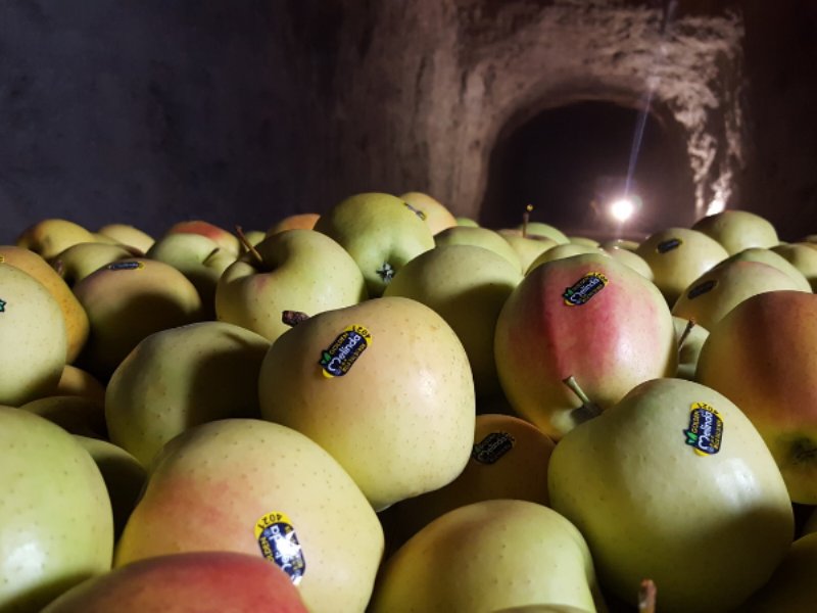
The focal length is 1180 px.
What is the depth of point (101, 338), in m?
0.577
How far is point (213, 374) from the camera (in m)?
0.447
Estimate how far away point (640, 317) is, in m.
0.478
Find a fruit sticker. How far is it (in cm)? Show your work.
Pixel: (281, 545)
Endpoints: (265, 515), (300, 579)
Size in pixels = √((300 − 265)² + (579 − 515)²) = 73 px
True size ≈ 2.3 cm
Depth = focal length × true size ÷ size in pixels = 1180 × 2.3 ÷ 73 = 37.2 cm
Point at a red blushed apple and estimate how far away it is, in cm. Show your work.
Pixel: (580, 338)
Endpoints: (502, 387), (658, 289)
Size in pixels = √((658 − 502)² + (387 − 289)²) = 184 px
True size ≈ 7.4 cm
Depth = focal length × true size ÷ size in pixels = 1180 × 7.4 ÷ 184 = 47.5 cm
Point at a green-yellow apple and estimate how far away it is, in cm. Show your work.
Pixel: (377, 394)
Endpoints: (281, 335), (469, 452)
Size in pixels = √((469 − 281)² + (452 − 335)²) = 221 px
True size ≈ 7.9 cm
Depth = focal length × true size ÷ size in pixels = 1180 × 7.9 ÷ 221 = 42.2 cm
